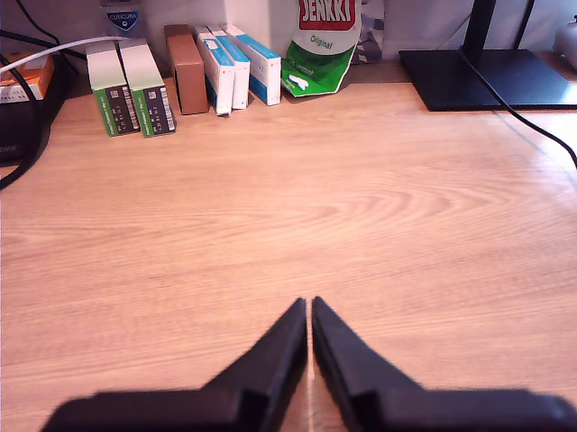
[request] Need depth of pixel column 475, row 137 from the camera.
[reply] Pixel column 475, row 137 is at a depth of 16.3 inches.
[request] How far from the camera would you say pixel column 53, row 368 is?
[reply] Pixel column 53, row 368 is at a depth of 8.7 inches.
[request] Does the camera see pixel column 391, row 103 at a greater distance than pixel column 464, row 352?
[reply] Yes
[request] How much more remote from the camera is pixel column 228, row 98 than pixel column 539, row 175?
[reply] The front-to-back separation from pixel column 539, row 175 back to pixel column 228, row 98 is 3.4 inches.
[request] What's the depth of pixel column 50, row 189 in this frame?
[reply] Pixel column 50, row 189 sits 13.7 inches from the camera.
